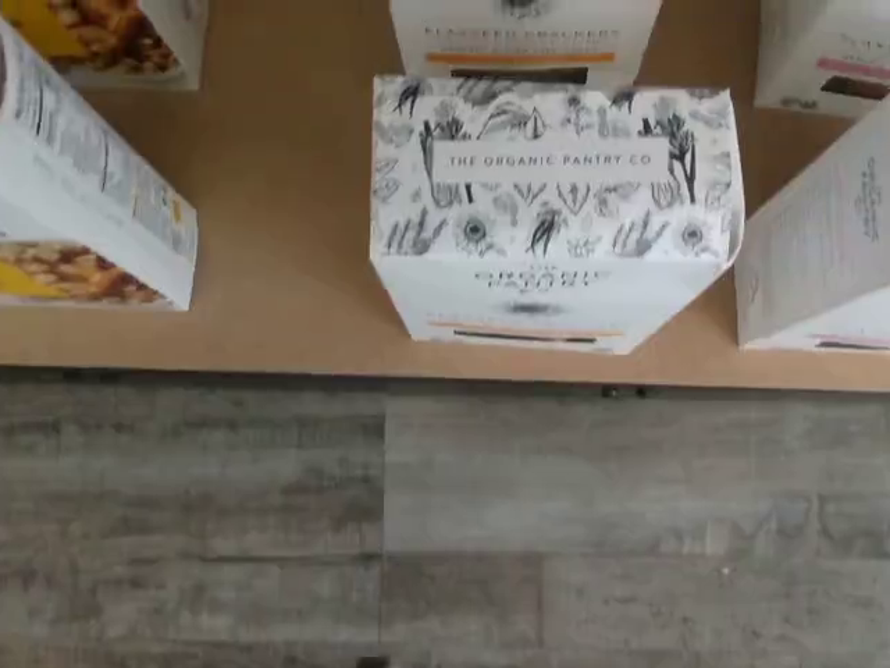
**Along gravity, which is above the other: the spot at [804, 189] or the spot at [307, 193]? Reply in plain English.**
It's the spot at [804, 189].

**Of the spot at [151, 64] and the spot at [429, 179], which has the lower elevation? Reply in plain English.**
It's the spot at [151, 64].

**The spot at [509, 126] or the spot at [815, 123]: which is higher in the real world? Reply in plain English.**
The spot at [509, 126] is higher.

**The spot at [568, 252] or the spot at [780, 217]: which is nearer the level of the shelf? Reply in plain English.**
The spot at [780, 217] is lower.

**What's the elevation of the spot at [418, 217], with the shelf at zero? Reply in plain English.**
Its height is 0.184 m.

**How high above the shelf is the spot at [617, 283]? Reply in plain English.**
Its height is 0.153 m.

